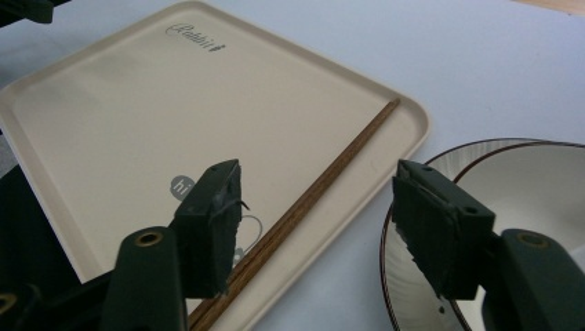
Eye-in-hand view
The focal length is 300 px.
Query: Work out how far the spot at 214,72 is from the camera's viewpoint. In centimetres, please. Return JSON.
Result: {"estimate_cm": 32.3}
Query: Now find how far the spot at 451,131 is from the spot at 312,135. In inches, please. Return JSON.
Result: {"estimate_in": 4.5}
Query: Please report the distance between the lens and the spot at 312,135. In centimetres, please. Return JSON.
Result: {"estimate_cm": 25.5}
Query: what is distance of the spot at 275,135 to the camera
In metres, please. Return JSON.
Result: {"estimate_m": 0.260}
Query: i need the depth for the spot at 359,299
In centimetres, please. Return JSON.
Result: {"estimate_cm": 17.8}
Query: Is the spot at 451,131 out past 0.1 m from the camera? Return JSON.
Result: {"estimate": true}
